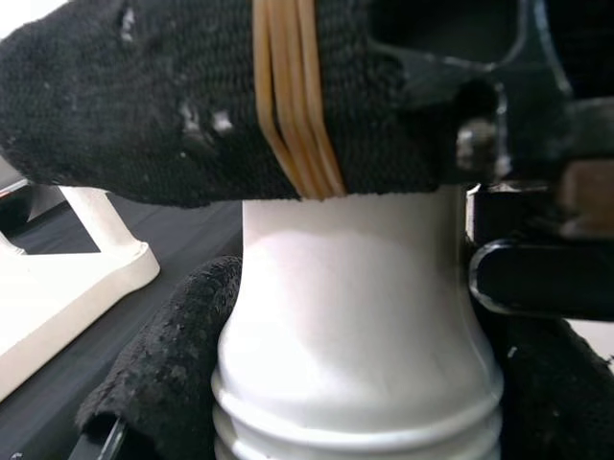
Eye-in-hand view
- Can you measure the spot at x=193, y=278 to the spot at x=343, y=392? (in cm) Just the number.
= 4
- Roughly how far is the spot at x=399, y=231 from the spot at x=263, y=161 in the actual scene? (in cm) Just the number.
= 2
- If you measured from the camera, would the spot at x=343, y=392 or the spot at x=193, y=278 be closer?
= spot at x=343, y=392
- What's the distance to the spot at x=554, y=348 from the camera position? (in cm) Just the number.
= 6
- At what distance from the camera does the spot at x=399, y=231 appear? (in cm) Just the number.
= 6
